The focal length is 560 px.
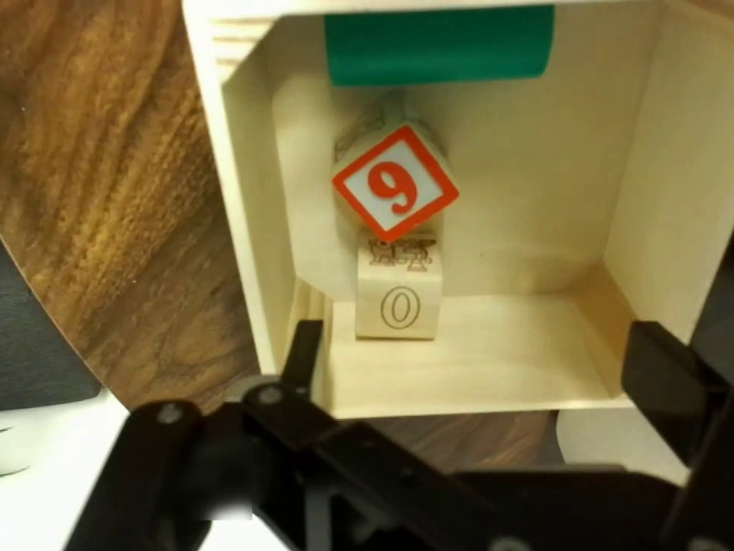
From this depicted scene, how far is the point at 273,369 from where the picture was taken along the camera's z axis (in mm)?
167

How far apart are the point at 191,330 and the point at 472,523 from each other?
0.199 meters

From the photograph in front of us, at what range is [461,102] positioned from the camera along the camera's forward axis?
0.626ft

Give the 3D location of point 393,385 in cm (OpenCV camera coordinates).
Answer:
(0.9, 3.9, 19.9)

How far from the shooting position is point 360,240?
0.689 feet

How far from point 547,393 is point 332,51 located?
0.130 metres

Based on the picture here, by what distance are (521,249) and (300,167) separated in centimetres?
9.4

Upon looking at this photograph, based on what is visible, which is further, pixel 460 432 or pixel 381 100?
pixel 460 432

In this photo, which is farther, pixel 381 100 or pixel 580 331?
pixel 580 331

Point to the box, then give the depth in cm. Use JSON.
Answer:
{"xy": [676, 169], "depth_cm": 16.9}

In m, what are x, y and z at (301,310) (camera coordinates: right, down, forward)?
(-0.025, 0.013, 0.215)

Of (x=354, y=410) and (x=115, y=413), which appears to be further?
(x=115, y=413)

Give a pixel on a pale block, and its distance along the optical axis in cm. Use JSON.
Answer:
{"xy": [400, 295], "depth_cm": 19.9}

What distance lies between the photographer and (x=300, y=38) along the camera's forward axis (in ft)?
0.580

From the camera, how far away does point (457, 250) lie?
0.742ft

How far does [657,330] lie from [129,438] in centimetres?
12.8

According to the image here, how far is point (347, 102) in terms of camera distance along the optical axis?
0.189 m

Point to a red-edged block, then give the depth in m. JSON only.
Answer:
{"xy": [395, 184], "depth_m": 0.173}

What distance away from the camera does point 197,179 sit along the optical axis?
20.6 cm

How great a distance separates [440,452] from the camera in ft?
1.006
